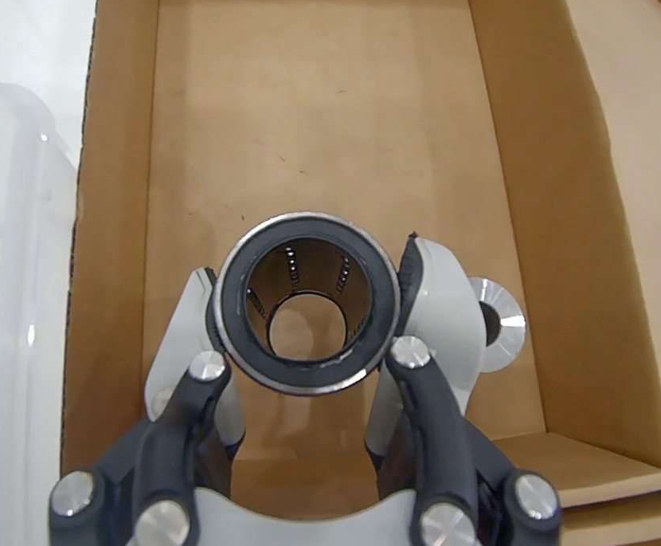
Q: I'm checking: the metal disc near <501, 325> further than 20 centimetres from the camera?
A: No
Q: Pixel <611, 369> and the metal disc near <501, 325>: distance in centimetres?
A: 5.5
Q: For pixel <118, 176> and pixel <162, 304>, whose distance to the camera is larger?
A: pixel <162, 304>
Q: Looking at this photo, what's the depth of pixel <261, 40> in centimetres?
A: 22.7
